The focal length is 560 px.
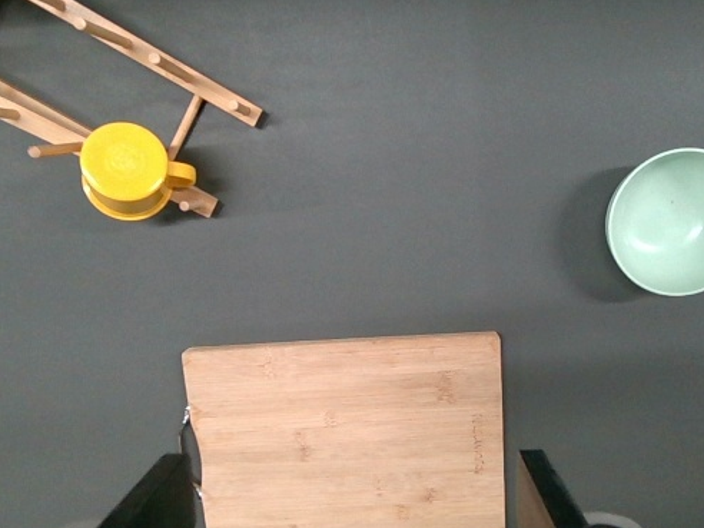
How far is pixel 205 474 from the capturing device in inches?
24.02

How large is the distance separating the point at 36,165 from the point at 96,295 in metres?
0.14

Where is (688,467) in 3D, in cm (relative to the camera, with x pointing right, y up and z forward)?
(36.5, -22.0, 56.7)

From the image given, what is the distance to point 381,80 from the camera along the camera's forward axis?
0.54 meters

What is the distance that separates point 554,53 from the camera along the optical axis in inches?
20.52

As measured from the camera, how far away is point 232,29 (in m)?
0.55

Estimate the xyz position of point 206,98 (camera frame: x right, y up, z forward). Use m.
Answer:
(-0.135, 0.155, 0.534)

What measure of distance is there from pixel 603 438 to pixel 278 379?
0.35 metres

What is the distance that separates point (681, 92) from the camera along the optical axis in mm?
514

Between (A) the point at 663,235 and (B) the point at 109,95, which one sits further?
(B) the point at 109,95

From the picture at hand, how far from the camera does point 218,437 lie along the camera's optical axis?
0.60 meters

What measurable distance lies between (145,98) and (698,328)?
0.61 meters

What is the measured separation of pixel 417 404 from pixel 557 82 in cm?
35.0

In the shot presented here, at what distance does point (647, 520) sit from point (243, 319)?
0.49 m

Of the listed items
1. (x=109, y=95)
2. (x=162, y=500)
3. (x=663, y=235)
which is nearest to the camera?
(x=162, y=500)

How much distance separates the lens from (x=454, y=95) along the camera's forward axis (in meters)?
0.54

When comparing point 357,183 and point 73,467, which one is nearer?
point 357,183

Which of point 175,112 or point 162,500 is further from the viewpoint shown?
point 175,112

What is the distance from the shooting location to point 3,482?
0.65 m

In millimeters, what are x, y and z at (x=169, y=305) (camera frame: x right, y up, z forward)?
(-191, -44, 596)

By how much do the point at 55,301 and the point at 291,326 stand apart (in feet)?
0.83

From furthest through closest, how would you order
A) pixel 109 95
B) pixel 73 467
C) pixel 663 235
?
pixel 73 467
pixel 109 95
pixel 663 235

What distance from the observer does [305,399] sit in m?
0.58
